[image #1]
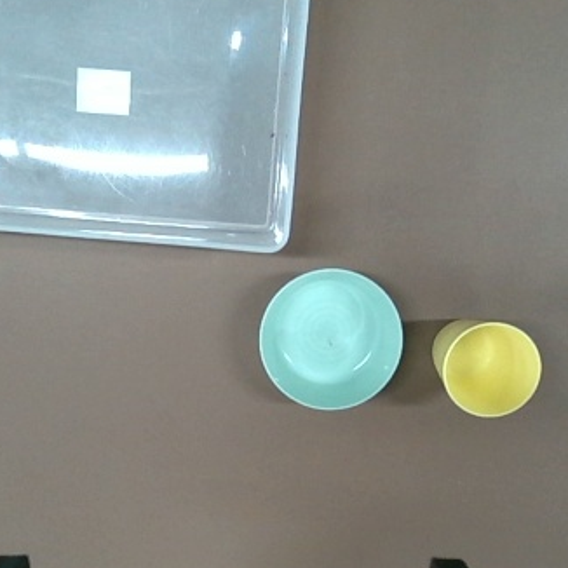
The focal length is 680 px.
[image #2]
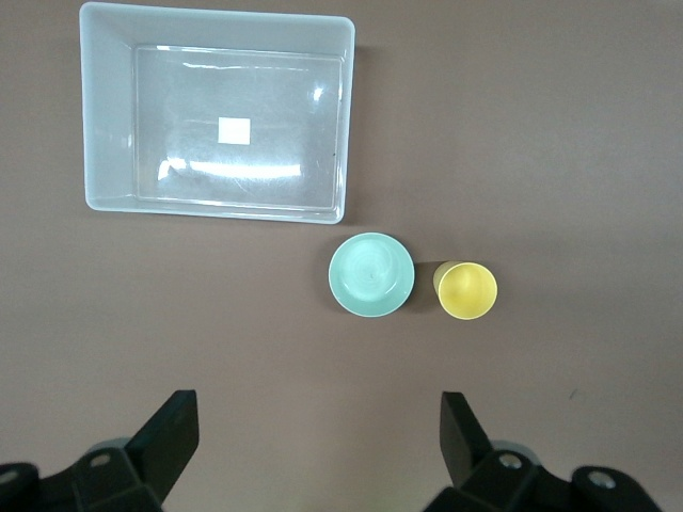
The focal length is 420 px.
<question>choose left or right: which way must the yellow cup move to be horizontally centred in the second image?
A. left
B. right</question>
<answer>A.</answer>
